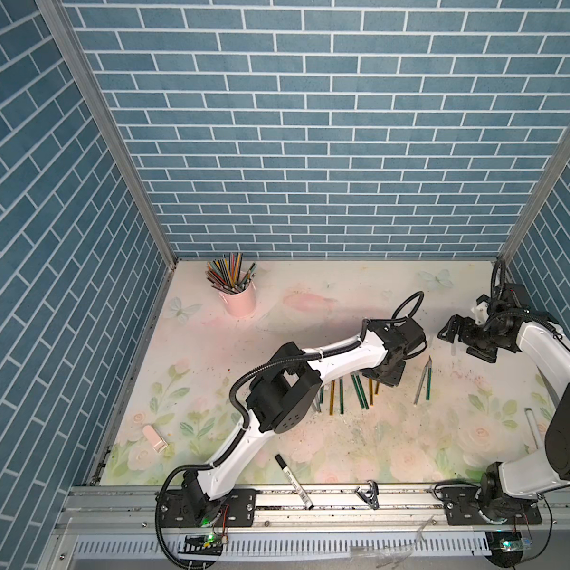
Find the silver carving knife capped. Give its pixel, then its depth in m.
(417, 395), 0.919 m
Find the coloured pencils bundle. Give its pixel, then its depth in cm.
(224, 272), 100.0 cm
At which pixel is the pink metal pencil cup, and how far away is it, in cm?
(242, 304), 102.4 cm
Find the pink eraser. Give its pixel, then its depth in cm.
(157, 442), 81.5 cm
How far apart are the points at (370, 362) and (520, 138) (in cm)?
75.5
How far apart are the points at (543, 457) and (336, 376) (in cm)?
32.8
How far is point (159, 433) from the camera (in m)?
0.85
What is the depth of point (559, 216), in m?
1.00
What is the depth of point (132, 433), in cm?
85.7
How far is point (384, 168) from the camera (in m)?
1.00
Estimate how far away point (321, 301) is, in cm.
112.0
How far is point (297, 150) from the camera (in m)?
0.96
